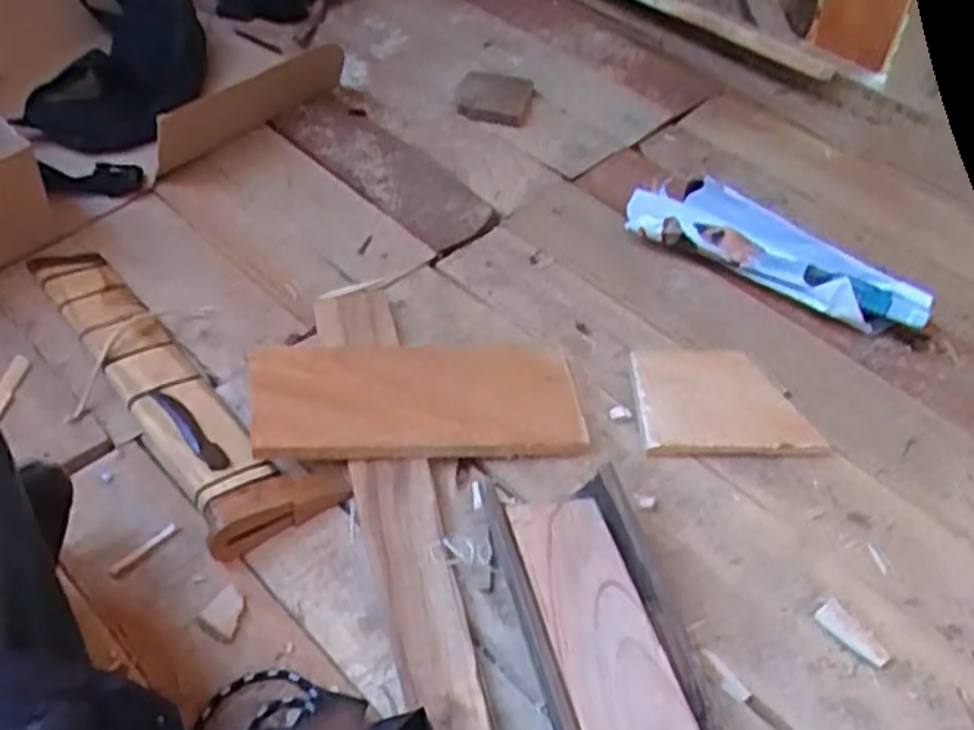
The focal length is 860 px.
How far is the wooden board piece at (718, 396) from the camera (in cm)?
66.2
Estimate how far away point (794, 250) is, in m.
0.739
